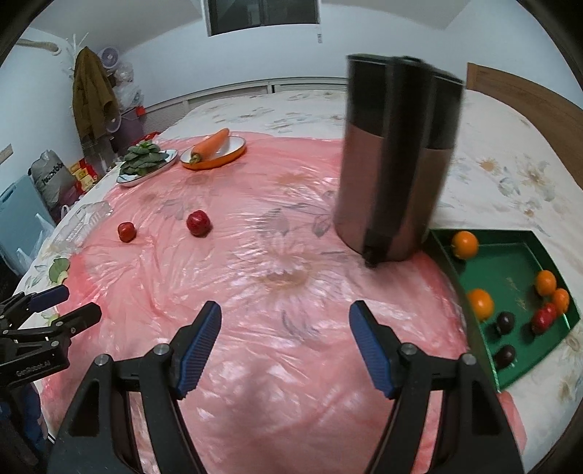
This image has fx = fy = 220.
### Along the viewing direction, how far away is the point at <277, 98>?
Options: 166.1 cm | 424.4 cm | 265.5 cm | 103.9 cm
103.9 cm

### Along the viewing direction, how far away is the point at <439, 82>?
Options: 44.3 cm | 22.3 cm | 87.9 cm | 11.2 cm
11.2 cm

### Along the viewing direction, how far away is the point at <328, 405>?
Options: 8.6 cm | 20.4 cm | 13.3 cm | 31.4 cm
13.3 cm

### Along the viewing direction, how far away is the point at <163, 130>?
Options: 179.0 cm | 251.9 cm
179.0 cm

### Along the viewing direction, how far away is the point at <386, 154>?
Options: 23.3 cm | 13.5 cm
13.5 cm

### Along the viewing direction, how far away is the point at <256, 155>?
Options: 47.7 cm | 95.6 cm
47.7 cm

### The point at <448, 239> is less than 40 cm from camera, true?
Options: No | Yes
Yes

### how far is the point at <439, 82> from the point at <277, 98> in real life
Options: 115.2 cm | 208.5 cm
115.2 cm

